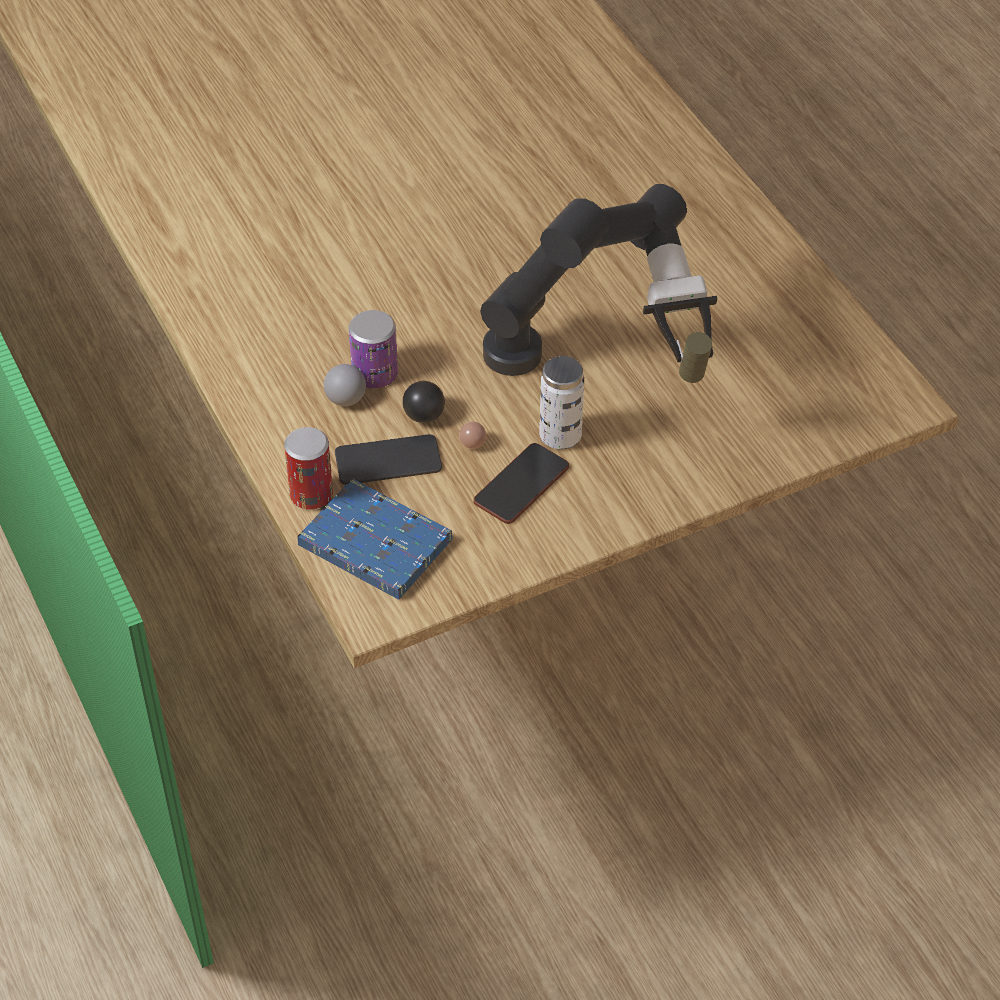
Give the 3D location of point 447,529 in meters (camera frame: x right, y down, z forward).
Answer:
(-0.078, 0.044, 3.147)

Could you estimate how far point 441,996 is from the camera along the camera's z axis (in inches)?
133.65

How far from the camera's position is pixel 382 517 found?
10.373ft

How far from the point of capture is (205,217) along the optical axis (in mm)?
3623

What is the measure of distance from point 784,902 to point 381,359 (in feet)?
3.691

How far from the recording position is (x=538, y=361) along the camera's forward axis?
133.44 inches

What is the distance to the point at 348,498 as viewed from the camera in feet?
10.451

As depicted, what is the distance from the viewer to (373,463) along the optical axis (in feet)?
10.664

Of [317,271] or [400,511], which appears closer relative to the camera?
[400,511]

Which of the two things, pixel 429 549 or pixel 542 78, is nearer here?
pixel 429 549

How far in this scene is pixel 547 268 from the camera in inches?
125.02

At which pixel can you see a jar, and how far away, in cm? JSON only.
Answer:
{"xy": [561, 402], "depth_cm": 319.3}

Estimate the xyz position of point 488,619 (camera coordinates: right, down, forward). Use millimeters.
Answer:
(-21, 220, 3886)

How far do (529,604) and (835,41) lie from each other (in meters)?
1.838

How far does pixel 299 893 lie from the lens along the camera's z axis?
3515 mm

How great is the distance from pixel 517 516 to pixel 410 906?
29.23 inches

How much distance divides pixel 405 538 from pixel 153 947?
0.858 meters

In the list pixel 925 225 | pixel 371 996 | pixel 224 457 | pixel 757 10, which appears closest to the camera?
pixel 371 996
